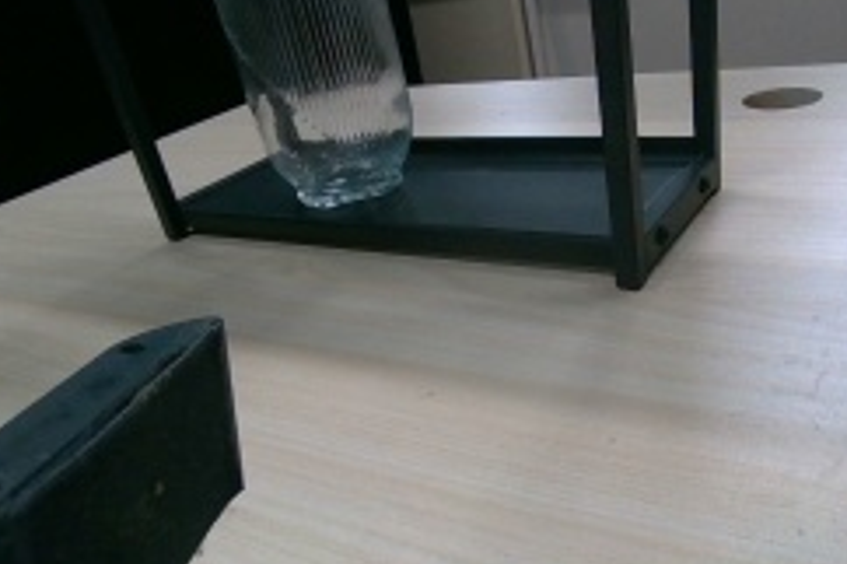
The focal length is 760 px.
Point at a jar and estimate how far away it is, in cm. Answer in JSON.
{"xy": [309, 47], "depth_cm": 34.6}
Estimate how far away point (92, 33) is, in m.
0.390
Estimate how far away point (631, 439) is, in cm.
22.1
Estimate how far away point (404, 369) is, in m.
0.276
